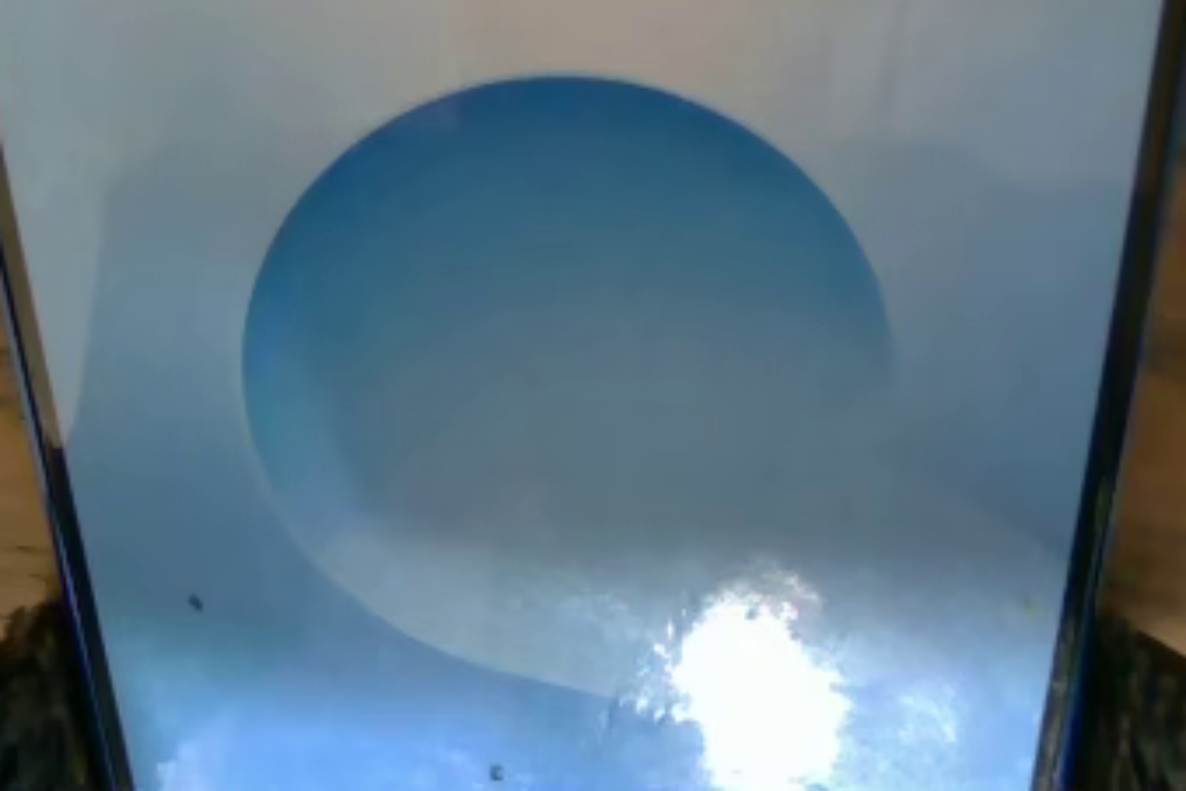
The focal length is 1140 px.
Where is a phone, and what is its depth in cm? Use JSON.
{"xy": [572, 19], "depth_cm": 6.6}
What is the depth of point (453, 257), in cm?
7.2
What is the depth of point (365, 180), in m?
0.07
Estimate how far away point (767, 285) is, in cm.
7.2
